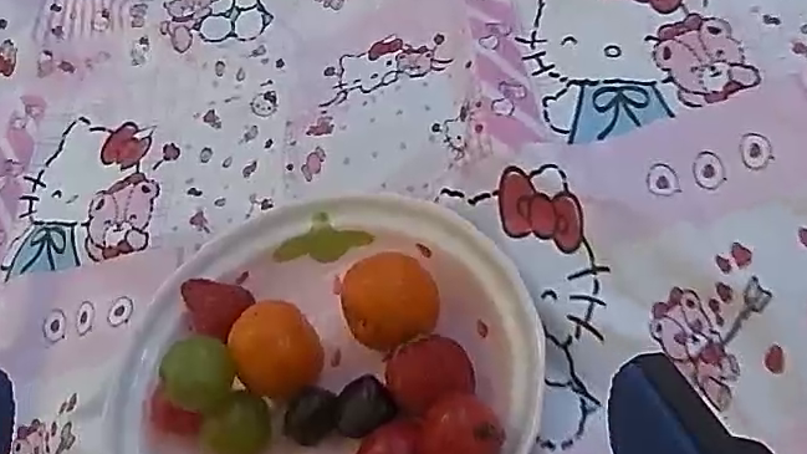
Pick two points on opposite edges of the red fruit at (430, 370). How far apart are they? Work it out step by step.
Physical size ≈ 3.4 cm
Opposite edges: (390, 391), (465, 353)
Apparent size = sqrt((465 - 390)^2 + (391 - 353)^2) = 84 px
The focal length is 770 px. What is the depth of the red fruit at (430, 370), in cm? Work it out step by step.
Distance from the camera = focal length * physical size / apparent size = 770 * 3.4 / 84 = 31.2 cm
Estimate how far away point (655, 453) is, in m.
0.094
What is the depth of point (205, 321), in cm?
35.0
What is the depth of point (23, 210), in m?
0.472
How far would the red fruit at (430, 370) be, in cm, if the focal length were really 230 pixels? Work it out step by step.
Distance from the camera = focal length * physical size / apparent size = 230 * 3.4 / 84 = 9.3 cm
